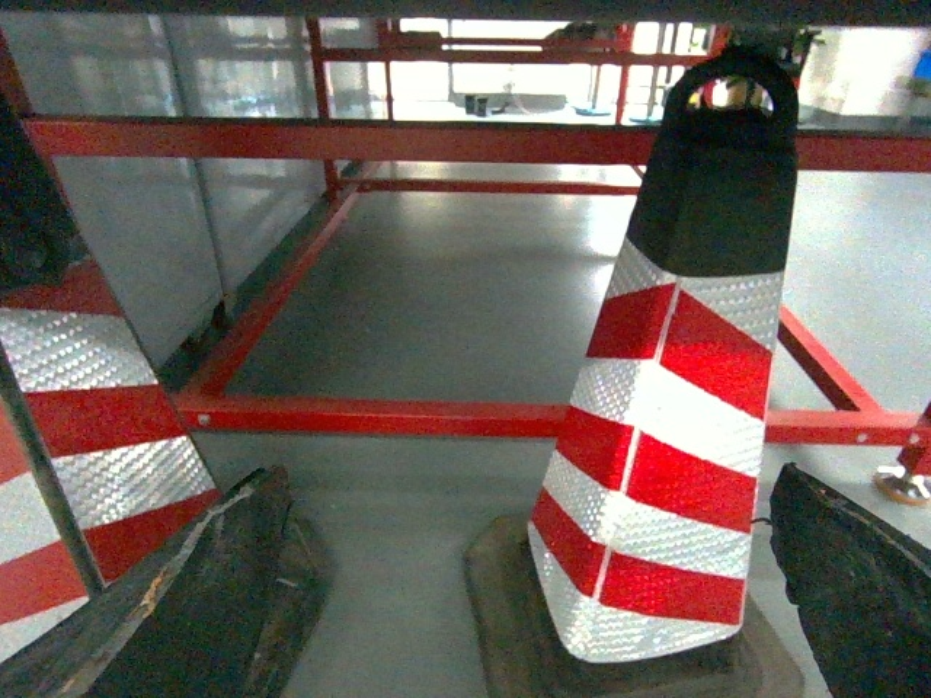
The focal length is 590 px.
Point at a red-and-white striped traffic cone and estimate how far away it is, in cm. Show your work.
Position in the image: (648, 498)
Endpoints: (624, 660), (696, 68)
Size in pixels = sqrt((696 - 624)**2 + (660 - 68)**2) = 596 px
Actual size ~ 54.2 cm
Depth = focal length * actual size / size in pixels = 590 * 54.2 / 596 = 53.7 cm
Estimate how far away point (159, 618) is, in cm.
6.7
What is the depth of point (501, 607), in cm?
72.3
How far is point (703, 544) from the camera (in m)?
0.548
